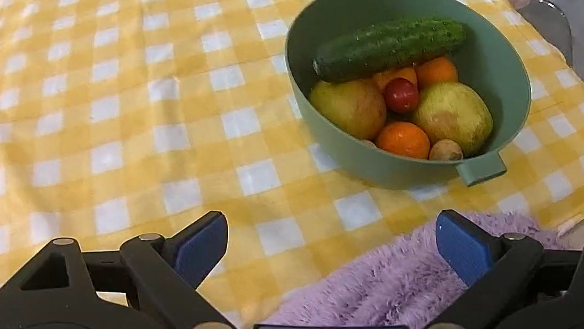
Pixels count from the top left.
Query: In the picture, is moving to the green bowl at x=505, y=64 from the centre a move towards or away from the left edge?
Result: away from
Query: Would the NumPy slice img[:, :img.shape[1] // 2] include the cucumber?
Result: no
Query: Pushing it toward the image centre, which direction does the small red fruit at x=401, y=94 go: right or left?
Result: left
